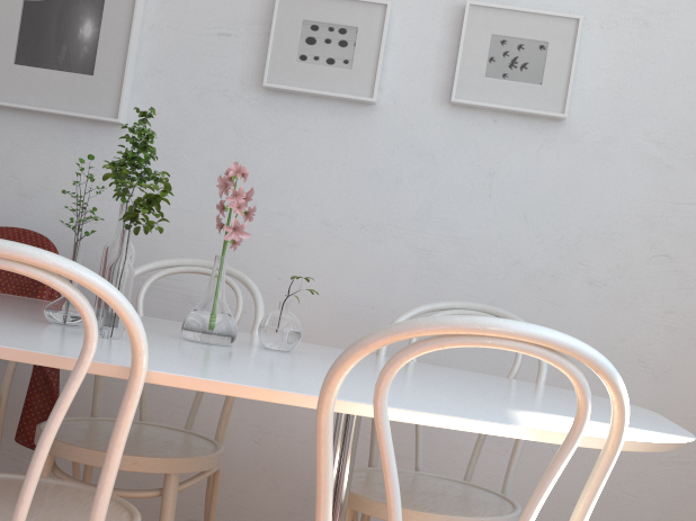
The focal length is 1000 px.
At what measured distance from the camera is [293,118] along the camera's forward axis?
277cm

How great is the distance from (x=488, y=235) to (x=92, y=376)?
1168mm

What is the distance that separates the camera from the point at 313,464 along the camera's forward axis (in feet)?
8.98

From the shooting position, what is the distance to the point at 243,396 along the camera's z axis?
137cm

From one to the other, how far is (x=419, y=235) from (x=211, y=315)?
994mm

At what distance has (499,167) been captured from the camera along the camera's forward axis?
2711 mm

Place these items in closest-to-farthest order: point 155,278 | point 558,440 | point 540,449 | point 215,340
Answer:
point 558,440, point 215,340, point 155,278, point 540,449

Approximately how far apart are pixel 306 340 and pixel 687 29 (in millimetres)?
1323

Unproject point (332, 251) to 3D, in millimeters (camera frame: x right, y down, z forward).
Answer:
(-41, -24, 2750)

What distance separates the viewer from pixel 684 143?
2.66 m

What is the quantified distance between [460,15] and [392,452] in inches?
70.1

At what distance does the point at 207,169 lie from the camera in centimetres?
279

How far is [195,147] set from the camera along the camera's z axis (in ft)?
9.17

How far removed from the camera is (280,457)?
2747mm

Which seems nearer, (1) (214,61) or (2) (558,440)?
(2) (558,440)

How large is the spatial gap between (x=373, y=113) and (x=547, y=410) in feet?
4.35

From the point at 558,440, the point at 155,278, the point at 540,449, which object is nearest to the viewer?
the point at 558,440

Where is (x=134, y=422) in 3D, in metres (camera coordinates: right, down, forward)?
(-0.51, 0.39, 2.37)

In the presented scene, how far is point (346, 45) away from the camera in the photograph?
2.72 m

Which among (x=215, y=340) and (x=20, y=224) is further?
(x=20, y=224)

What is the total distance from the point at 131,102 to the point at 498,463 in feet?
4.67

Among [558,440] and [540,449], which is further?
[540,449]

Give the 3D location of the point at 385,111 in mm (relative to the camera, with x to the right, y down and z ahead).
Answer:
(104, -406, 2745)
